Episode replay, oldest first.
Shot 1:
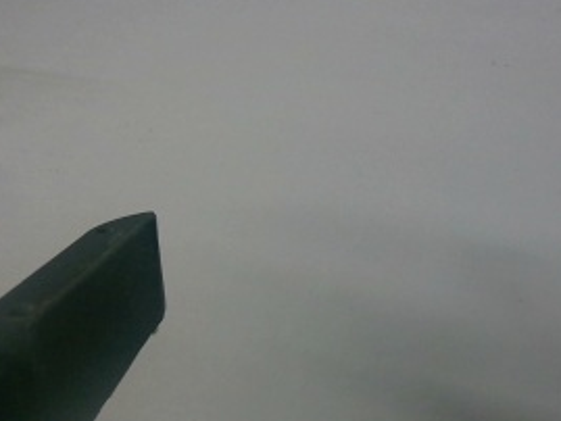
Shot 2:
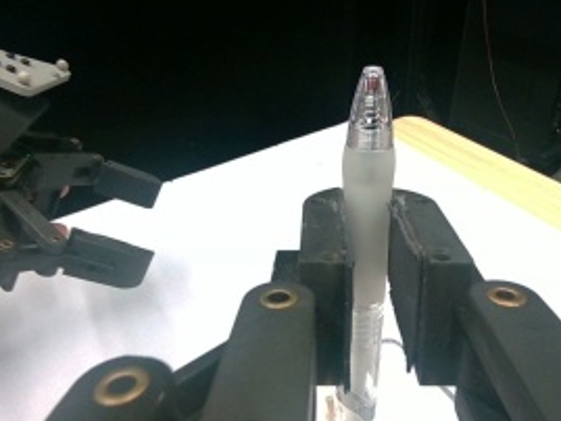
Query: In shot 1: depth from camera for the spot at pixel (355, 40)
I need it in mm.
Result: Roughly 229 mm.
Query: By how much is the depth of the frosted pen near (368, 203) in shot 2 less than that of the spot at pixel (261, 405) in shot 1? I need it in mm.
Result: 45 mm.
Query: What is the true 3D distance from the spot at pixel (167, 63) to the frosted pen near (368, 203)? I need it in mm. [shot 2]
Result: Roughly 809 mm.
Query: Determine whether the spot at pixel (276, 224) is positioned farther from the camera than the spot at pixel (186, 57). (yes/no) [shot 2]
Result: No.
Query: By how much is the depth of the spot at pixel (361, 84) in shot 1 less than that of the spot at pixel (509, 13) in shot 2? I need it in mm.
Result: 1022 mm.
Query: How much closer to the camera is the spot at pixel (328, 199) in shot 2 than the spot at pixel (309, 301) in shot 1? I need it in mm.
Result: 52 mm.
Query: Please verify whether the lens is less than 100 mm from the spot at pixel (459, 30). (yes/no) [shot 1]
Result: No.
